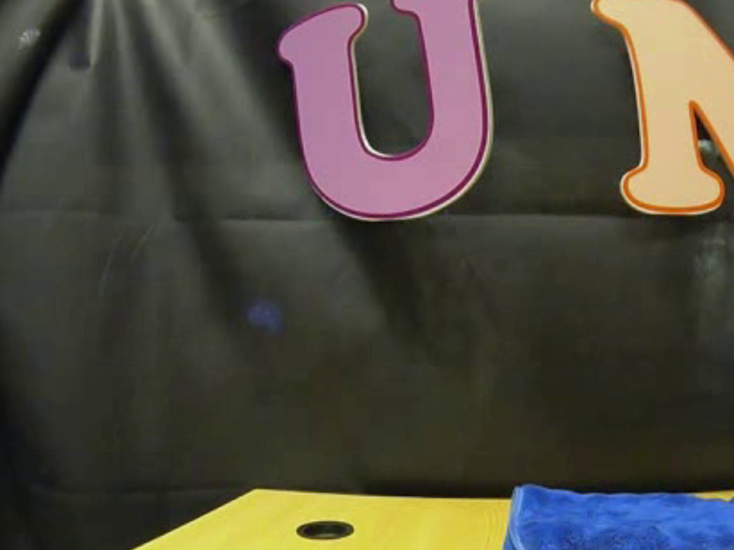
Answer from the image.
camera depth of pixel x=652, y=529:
32cm
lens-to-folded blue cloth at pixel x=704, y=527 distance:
31cm
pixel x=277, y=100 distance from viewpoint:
67cm
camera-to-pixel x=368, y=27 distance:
60cm
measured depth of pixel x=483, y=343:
58cm
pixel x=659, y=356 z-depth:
52cm
